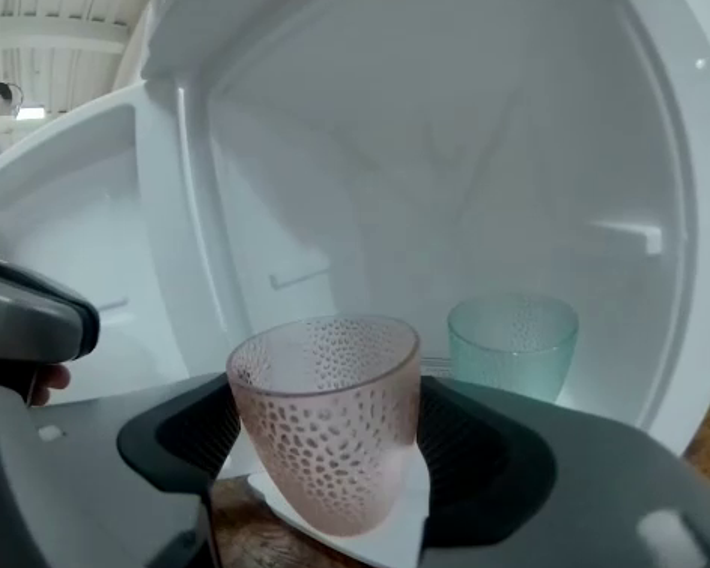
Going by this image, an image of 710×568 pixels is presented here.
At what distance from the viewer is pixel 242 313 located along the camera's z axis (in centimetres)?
14.9

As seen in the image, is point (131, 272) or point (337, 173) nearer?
point (131, 272)

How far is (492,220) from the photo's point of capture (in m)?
0.200

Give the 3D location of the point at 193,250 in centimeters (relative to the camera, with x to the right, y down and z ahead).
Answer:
(-10.8, -2.2, 12.9)

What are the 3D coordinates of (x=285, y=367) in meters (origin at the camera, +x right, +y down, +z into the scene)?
(-0.031, 0.038, 0.097)

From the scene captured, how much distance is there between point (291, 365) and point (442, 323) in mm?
198

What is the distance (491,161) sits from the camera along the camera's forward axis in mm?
184

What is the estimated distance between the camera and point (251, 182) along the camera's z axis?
15.2 centimetres

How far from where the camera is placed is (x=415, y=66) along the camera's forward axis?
172 mm

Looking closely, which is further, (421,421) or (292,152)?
(292,152)

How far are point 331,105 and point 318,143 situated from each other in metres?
0.052

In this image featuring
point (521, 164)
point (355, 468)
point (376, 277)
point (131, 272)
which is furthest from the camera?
point (376, 277)

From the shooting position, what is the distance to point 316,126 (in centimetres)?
20.6

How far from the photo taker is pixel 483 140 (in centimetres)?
18.1

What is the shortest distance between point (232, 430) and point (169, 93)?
0.214 meters

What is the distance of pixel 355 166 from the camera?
238 millimetres

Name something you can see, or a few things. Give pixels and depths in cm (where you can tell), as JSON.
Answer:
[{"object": "frosted pink cup", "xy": [327, 416], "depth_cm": 5.4}, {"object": "pale green cup", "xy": [512, 346]}]

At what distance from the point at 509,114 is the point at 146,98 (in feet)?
1.006
